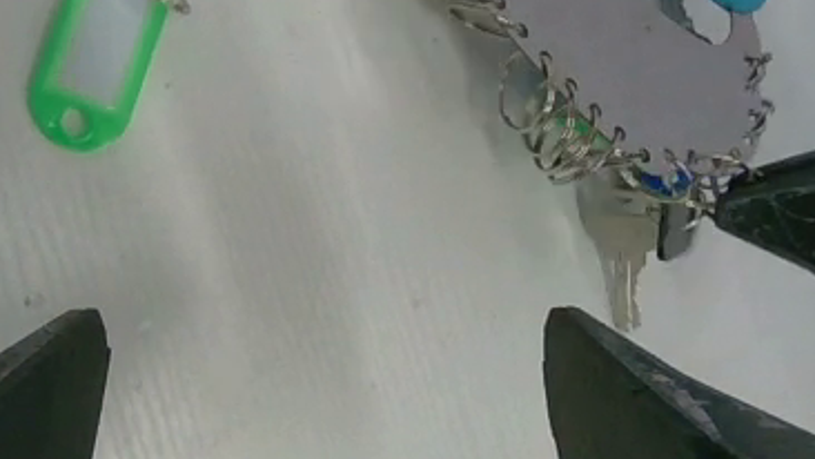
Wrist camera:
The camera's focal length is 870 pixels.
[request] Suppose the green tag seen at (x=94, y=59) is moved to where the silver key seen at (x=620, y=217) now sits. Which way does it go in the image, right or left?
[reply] Right
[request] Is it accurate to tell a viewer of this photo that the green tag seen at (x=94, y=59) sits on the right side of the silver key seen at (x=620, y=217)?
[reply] No
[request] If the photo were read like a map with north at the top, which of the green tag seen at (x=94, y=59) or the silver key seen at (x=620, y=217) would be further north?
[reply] The green tag
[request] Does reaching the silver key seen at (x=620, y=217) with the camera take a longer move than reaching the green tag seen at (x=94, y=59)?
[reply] Yes
